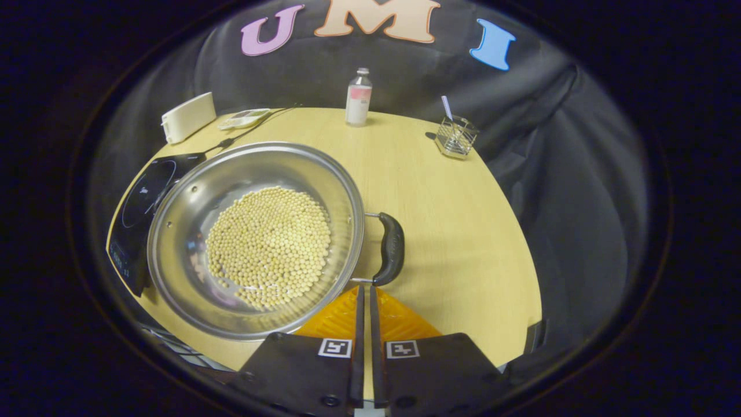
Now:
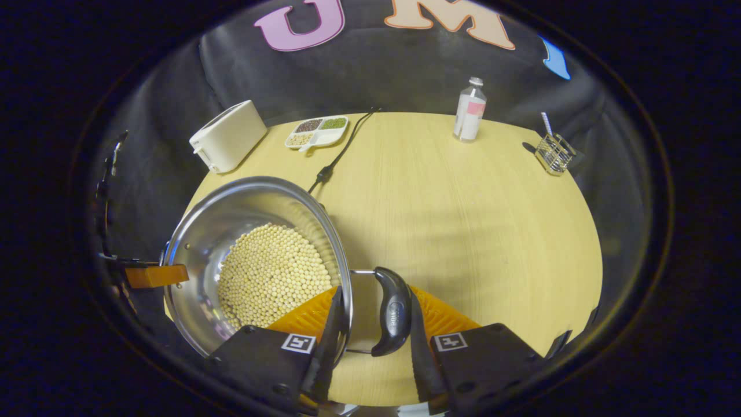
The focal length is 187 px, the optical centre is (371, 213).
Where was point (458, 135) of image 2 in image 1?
[347, 120]
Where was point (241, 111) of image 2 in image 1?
[201, 99]
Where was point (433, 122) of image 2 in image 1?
[337, 114]
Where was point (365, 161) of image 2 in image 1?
[258, 138]
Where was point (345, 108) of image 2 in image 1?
[277, 104]
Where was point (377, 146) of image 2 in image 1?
[274, 128]
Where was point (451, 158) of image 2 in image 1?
[325, 136]
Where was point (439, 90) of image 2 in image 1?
hidden
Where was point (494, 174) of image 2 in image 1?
[361, 147]
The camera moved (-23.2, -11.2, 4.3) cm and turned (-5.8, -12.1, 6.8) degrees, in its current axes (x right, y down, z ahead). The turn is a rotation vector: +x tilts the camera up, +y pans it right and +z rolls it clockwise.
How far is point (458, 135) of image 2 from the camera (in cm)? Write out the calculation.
In image 1: (347, 120)
Lens distortion: too large to triangulate
Depth ~ 40.3 cm
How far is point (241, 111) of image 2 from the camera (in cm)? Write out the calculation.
In image 1: (201, 99)
Lens distortion: too large to triangulate
Depth ~ 34.9 cm
